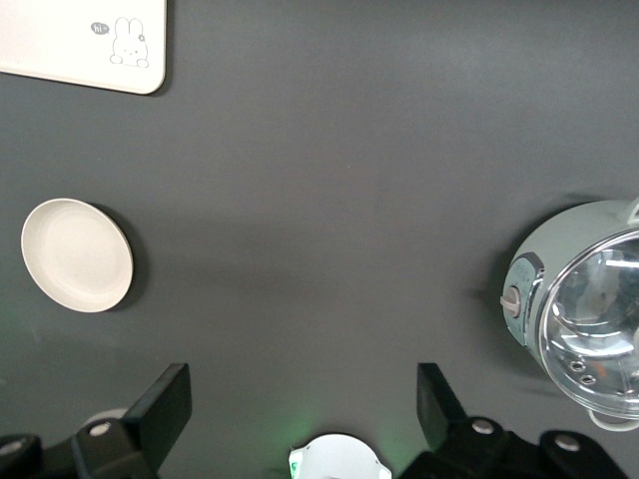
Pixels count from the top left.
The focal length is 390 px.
Question: How broad is the plate? [meters]
Answer: 0.202 m

Question: Estimate how far from the lens the plate is. [meters]
Answer: 0.660 m

Question: Distance between the tray seen at [85, 40] and the plate seen at [77, 254] please
[meters]
Answer: 0.341 m

Question: Checking: how far is the tray from my camera right now? [meters]
Answer: 0.556 m

